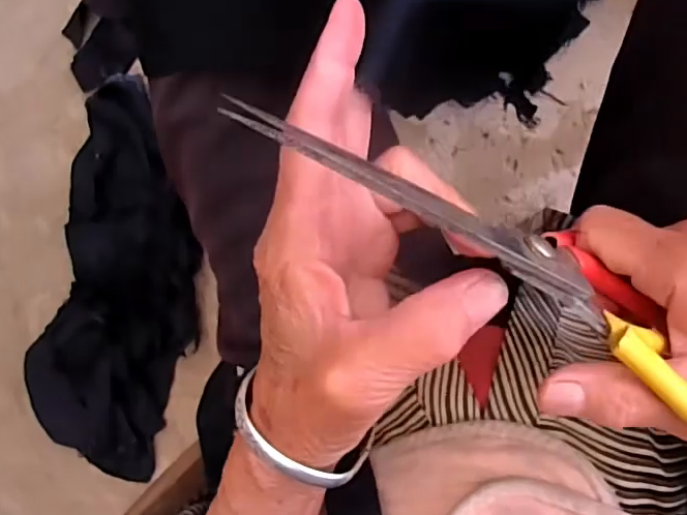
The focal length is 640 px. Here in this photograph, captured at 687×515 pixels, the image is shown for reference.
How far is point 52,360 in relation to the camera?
36.02 inches

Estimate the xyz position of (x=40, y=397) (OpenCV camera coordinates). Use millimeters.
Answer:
(-526, 217, 978)

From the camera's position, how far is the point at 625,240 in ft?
0.661

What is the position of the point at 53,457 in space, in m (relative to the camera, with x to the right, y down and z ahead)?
(-0.552, 0.344, 1.049)

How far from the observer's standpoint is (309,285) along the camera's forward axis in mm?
201

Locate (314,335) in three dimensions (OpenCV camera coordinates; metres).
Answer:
(-0.009, 0.025, 0.203)

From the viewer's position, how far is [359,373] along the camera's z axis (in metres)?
0.188

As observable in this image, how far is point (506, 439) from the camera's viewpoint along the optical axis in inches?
10.94

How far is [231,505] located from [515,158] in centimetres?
58.2

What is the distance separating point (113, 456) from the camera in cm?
94.3

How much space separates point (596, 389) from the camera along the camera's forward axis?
0.183 metres

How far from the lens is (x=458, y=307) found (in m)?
0.188

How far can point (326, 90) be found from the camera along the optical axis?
7.90 inches

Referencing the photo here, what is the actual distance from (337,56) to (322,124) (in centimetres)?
2.3
